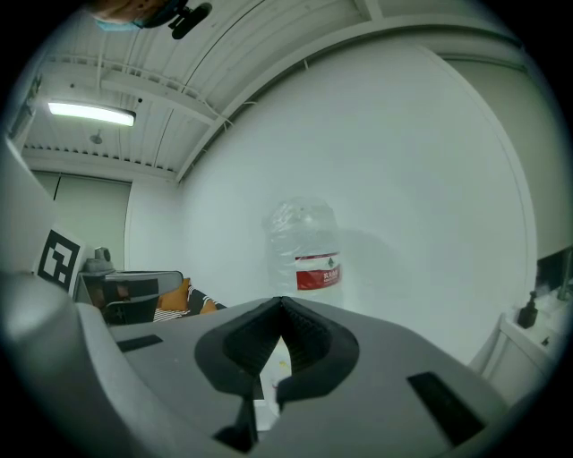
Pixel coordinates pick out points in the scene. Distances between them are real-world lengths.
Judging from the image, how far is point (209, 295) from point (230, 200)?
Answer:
Approx. 1.08 meters
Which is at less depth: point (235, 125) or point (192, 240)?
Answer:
Point (235, 125)
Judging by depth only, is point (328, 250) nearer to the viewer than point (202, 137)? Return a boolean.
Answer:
True
